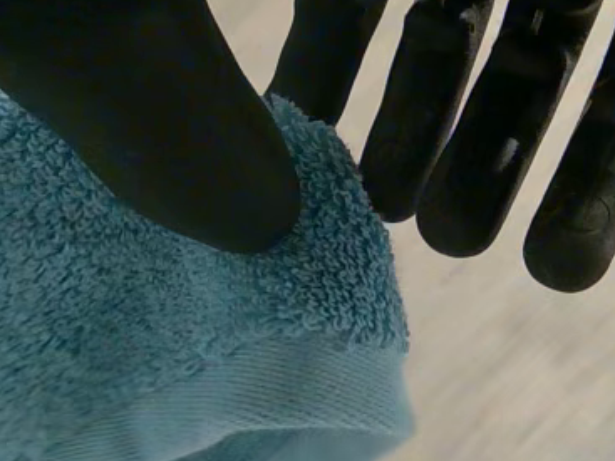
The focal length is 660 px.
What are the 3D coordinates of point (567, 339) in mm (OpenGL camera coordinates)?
(231, -97, -566)

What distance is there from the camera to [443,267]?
574 millimetres

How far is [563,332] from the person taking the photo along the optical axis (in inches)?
22.32

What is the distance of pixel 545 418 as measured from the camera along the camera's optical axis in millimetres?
549

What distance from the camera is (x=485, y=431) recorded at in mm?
543

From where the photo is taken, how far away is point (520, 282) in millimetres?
575

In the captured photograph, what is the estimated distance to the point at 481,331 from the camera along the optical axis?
0.563 meters

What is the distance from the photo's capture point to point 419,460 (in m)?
0.534

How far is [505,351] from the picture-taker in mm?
560

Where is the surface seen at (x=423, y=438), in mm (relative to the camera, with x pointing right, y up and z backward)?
(97, -174, -538)

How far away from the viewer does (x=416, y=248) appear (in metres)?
0.576
